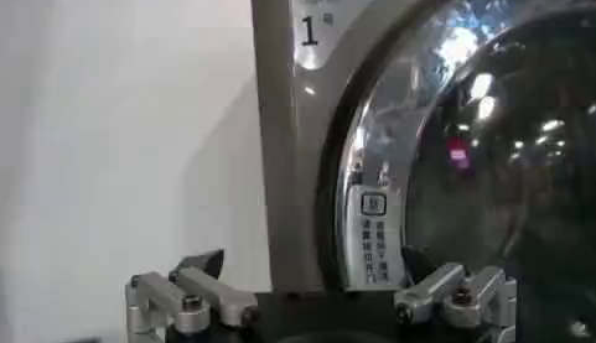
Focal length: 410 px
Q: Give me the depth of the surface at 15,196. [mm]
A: 1158
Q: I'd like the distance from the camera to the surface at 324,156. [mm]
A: 454
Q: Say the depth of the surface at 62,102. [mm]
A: 1164
